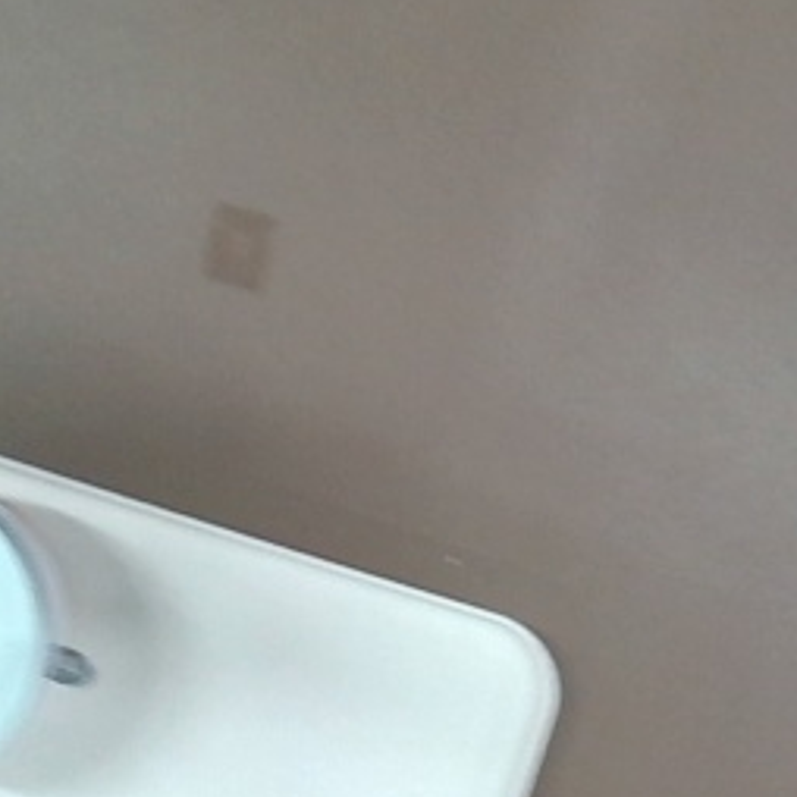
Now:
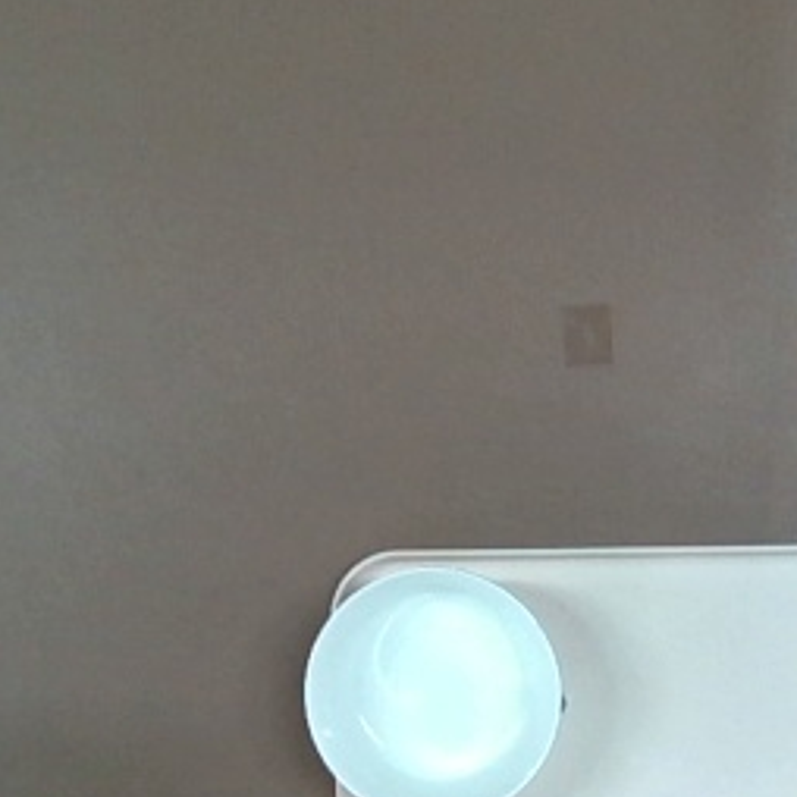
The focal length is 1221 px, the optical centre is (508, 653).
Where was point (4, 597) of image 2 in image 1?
out of view
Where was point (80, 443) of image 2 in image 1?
out of view
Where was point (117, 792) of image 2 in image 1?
out of view
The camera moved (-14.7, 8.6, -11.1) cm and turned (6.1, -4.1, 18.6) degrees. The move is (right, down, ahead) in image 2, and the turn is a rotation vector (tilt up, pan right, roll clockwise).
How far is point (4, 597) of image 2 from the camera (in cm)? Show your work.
In image 1: out of view, so can't triangulate
Estimated depth: about 61.6 cm
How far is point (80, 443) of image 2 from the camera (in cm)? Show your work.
In image 1: out of view, so can't triangulate
Estimated depth: about 60.8 cm
